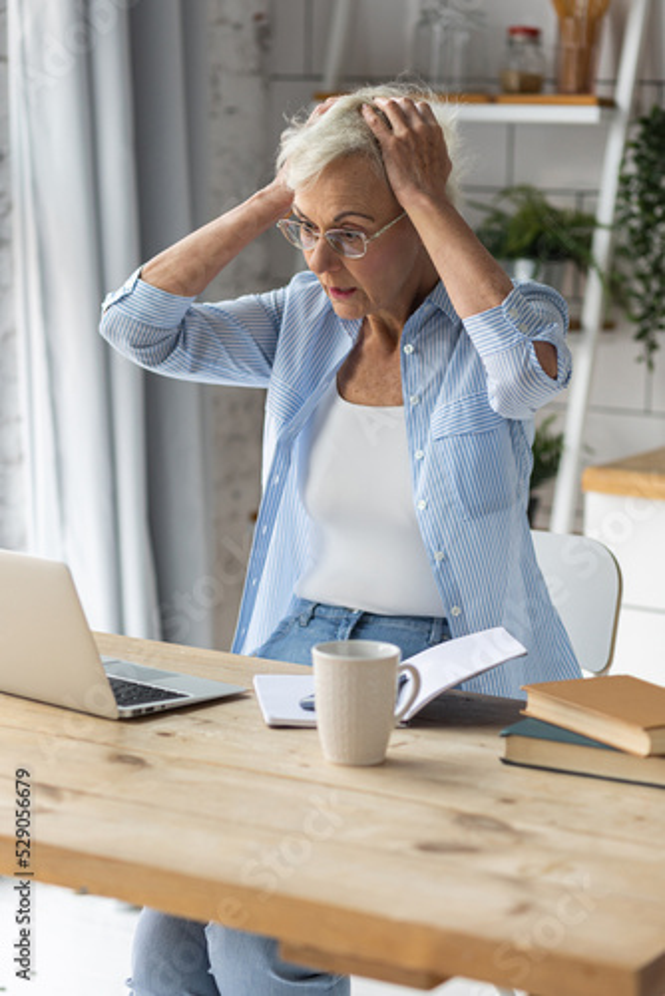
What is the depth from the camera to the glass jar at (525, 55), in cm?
346.9
